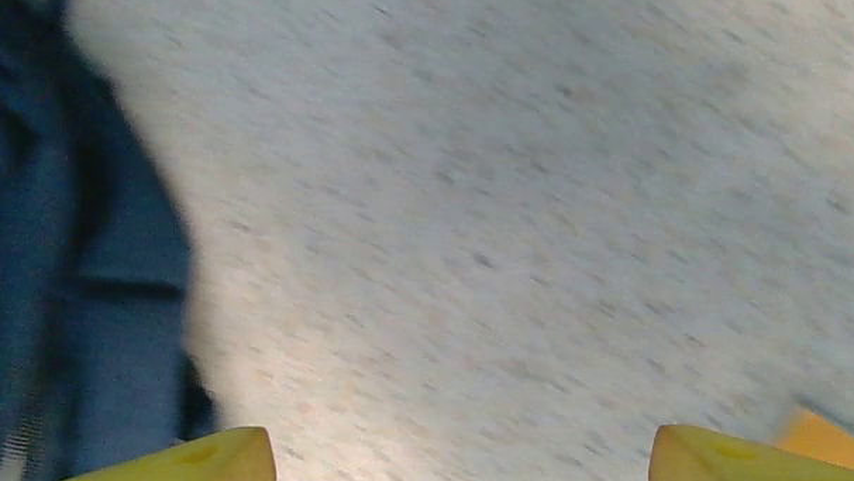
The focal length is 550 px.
* **forward reach from the gripper tips to the bag at column 102, row 390:** 9 cm
* **the bag at column 102, row 390 left or right of hand:** left
